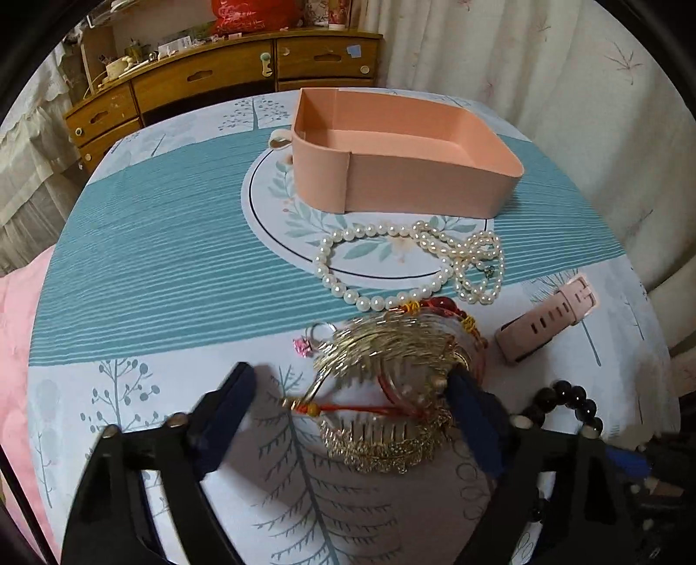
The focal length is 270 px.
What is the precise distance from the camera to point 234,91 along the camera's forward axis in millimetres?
629

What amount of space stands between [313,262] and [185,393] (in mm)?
101

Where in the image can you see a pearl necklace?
[479,278]

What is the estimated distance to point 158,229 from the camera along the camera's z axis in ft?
0.526

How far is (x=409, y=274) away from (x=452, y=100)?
406 mm

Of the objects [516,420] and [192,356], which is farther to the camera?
[192,356]

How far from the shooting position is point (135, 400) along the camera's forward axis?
103 mm

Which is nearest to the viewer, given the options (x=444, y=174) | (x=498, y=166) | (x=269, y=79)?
(x=444, y=174)

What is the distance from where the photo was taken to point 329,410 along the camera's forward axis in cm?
11.0

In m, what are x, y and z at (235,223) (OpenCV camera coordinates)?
(-0.075, -0.048, 0.165)

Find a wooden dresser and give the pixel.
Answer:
[218, 78]

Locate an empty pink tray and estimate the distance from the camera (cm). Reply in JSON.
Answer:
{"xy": [392, 191], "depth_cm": 16.1}

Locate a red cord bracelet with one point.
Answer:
(361, 409)

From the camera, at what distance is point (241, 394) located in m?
0.096

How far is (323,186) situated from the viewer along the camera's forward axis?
15.7 cm

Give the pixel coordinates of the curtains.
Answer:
(522,65)

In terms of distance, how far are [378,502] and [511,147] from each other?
410 millimetres

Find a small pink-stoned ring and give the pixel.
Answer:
(302, 346)

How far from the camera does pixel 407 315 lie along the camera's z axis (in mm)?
130

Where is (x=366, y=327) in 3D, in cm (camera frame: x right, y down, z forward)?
(0.9, 1.4, 11.1)

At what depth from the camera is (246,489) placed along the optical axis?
0.091 m

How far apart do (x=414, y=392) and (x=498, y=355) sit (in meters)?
0.058
